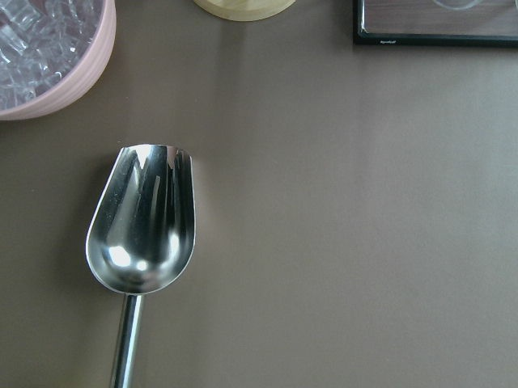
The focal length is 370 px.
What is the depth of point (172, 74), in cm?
39.0
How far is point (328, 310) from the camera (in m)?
0.37
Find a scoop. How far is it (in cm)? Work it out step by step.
Position in the image: (141, 232)
Opposite edges: (85, 245), (174, 279)
Size in the image = √((174 - 85)² + (279 - 245)²) = 95 px
Actual size ≈ 8.6 cm
Depth = focal length · actual size / size in the image = 370 · 8.6 / 95 = 33.5 cm
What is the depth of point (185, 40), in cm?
39.3
